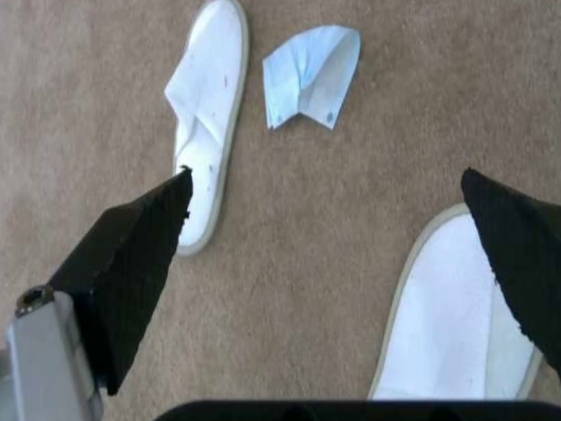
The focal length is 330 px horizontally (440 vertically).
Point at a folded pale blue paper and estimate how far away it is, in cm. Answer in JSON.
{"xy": [311, 74], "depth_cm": 36.8}
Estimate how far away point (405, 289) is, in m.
0.28
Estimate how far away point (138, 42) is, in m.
0.53
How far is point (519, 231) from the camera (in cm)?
9.5
